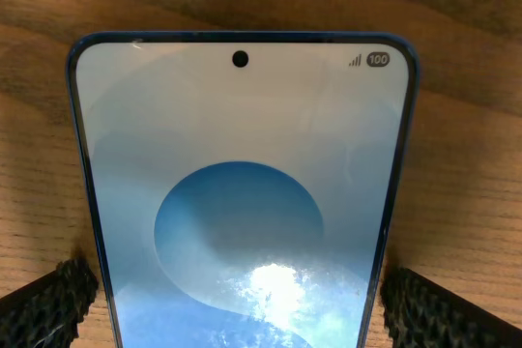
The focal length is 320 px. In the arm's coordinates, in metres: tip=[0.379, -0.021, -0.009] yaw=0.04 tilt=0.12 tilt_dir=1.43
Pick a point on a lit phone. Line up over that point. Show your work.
Lit phone: at (239, 193)
Going straight down, the gripper lands at: (233, 285)
Offset right in the picture: about 0.001 m
Offset up in the picture: about 0.034 m
Picture right, in the arm's axes = (cos(yaw), sin(yaw)) = (cos(0.04), sin(0.04)) = (0.999, 0.040)
Picture up, in the arm's axes = (-sin(yaw), cos(yaw)) = (-0.040, 0.999)
Move = offset right * picture right + offset up * picture up = 0.001 * (0.999, 0.040) + 0.034 * (-0.040, 0.999) = (0.000, 0.034) m
Goal = tip + move = (0.379, -0.021) + (0.000, 0.034) = (0.379, 0.013) m
Distance to move = sqrt(0.000^2 + 0.034^2) = 0.034 m
Already lined up (within 0.02 m)? 0.034 >= 0.02, so no
